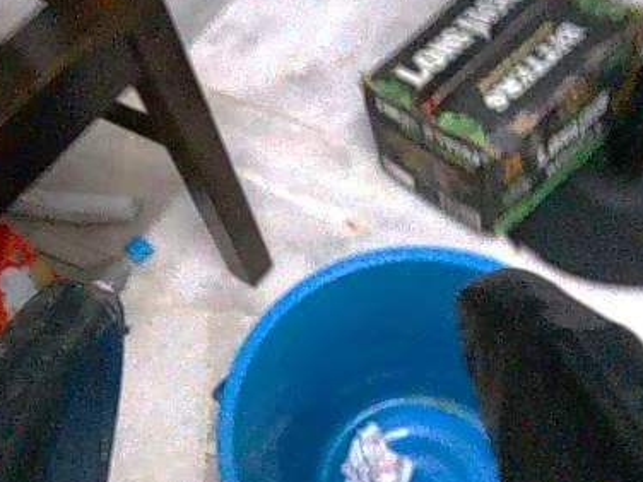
Q: At which pixel can you see a dark table leg, and how far away, in cm?
A: <199, 142>, 62 cm
